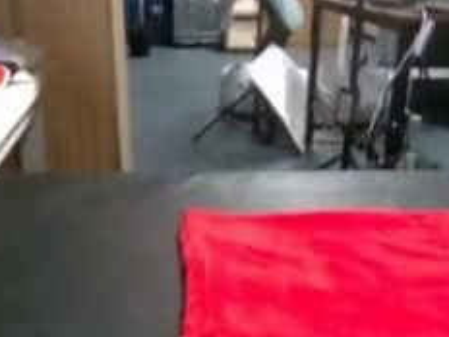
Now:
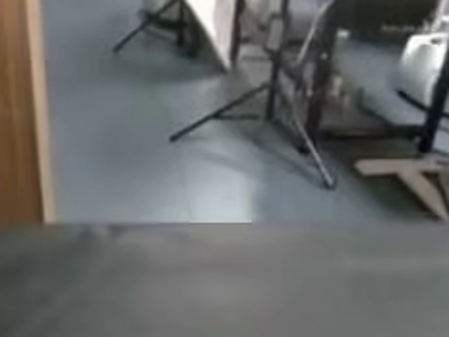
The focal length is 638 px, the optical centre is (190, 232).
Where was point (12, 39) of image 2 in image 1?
[102, 78]
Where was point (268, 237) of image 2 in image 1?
[323, 179]
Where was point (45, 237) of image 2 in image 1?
[128, 178]
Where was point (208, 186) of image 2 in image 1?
hidden
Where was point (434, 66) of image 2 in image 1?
out of view
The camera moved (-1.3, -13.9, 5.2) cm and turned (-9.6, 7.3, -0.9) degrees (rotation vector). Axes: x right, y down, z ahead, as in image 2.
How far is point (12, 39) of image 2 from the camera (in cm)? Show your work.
Match in image 1: (102, 78)
Lens distortion: small
Corrected for the turn = (102, 78) rotated by (9.6, -7.3, 0.9) degrees = (13, -49)
Parallax in y = -49 − 39 = -88 px
Pixels from centre = -49 − 232 = -281 px
Depth = (focal length × move down − pixels from centre × move ahead) / parallax = (638 × (-13.9) − (-281) × 5.2) / (-88) = (-8868.2 − (-1461.2)) / (-88) = -7407 / (-88) = 84.2 cm
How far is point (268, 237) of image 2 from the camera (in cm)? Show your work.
Match in image 1: (323, 179)
Lens distortion: small
Corrected for the turn = (323, 179) rotated by (9.6, -7.3, 0.9) degrees = (244, 72)
Parallax in y = 72 − 237 = -165 px
Pixels from centre = 72 − 232 = -160 px
Depth = (focal length × move down − pixels from centre × move ahead) / parallax = (638 × (-13.9) − (-160) × 5.2) / (-165) = (-8868.2 − (-832)) / (-165) = -8036.2 / (-165) = 48.7 cm
